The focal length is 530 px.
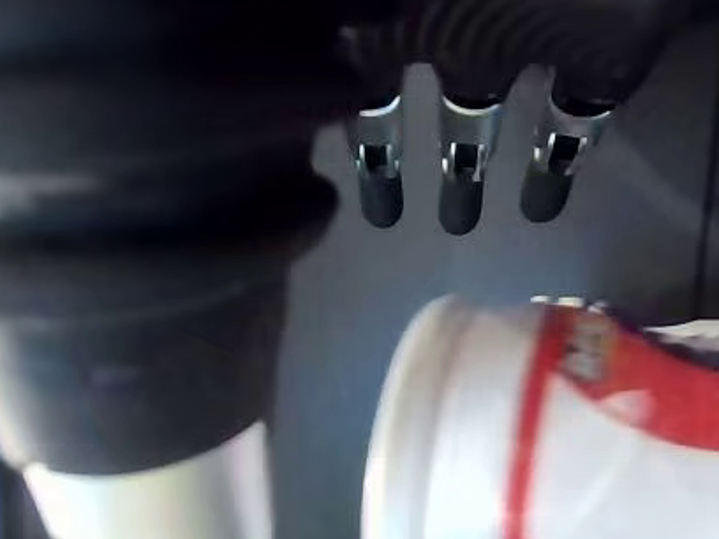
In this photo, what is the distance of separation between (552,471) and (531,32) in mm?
60

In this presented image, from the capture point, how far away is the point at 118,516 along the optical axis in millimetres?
66

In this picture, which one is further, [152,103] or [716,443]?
[716,443]

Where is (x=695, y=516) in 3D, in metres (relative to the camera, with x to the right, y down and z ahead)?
(0.045, 0.033, 0.067)

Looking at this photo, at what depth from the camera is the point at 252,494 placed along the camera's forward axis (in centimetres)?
7.4

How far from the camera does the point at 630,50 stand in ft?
0.258

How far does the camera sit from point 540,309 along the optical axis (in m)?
0.089

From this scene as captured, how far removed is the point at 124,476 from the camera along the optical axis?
6.4 centimetres

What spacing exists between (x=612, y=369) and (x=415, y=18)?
0.057 meters

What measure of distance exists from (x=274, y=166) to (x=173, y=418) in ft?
0.103

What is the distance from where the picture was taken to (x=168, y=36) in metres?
0.046

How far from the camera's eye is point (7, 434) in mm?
62

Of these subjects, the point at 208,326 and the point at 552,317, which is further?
the point at 552,317

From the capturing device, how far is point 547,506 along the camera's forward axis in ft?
0.235

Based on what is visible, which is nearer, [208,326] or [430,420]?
[208,326]

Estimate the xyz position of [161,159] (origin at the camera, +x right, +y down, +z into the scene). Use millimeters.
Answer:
(-17, -10, 50)

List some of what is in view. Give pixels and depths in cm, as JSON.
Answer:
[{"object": "jar", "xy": [668, 499], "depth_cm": 6.8}]
